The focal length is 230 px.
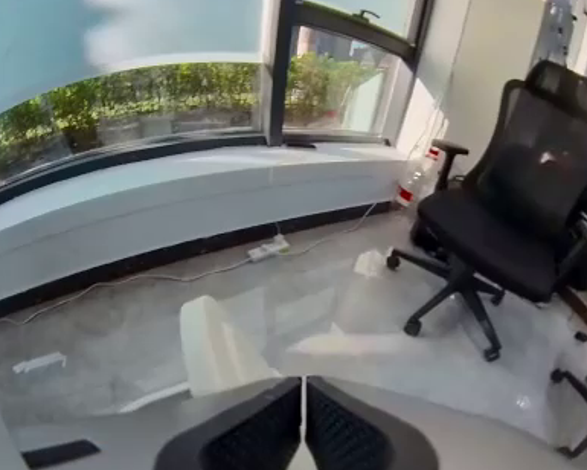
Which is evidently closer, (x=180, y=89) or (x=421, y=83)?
(x=180, y=89)

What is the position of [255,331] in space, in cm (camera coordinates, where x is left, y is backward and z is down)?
(13.3, -73.5, 32.8)

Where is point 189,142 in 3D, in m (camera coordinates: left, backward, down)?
(0.466, -0.973, -0.421)

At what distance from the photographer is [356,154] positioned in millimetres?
1199

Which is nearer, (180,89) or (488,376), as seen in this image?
(488,376)

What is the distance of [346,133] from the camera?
1392 mm

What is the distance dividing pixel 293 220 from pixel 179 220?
1.753 feet

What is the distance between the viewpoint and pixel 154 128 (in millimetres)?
938

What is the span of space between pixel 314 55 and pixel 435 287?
132.6 cm

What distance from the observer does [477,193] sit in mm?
792

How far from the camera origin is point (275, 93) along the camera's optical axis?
0.973 meters

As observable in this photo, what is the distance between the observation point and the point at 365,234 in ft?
4.116

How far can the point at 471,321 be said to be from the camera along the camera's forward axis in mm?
815

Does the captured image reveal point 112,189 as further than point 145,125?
No

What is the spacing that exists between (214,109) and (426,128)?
1.175 meters

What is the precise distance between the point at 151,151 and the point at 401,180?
1.312 m

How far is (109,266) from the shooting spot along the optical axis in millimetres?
812

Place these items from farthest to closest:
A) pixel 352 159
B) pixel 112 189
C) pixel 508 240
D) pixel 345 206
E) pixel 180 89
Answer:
pixel 345 206 > pixel 352 159 > pixel 180 89 > pixel 112 189 > pixel 508 240

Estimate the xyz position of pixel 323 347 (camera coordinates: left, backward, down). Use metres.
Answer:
(-0.100, -0.707, 0.376)

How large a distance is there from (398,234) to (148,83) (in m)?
1.472

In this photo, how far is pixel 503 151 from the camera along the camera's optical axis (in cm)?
70.4

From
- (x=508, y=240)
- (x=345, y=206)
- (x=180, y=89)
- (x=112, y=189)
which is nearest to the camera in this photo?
(x=508, y=240)

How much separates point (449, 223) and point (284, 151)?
790mm
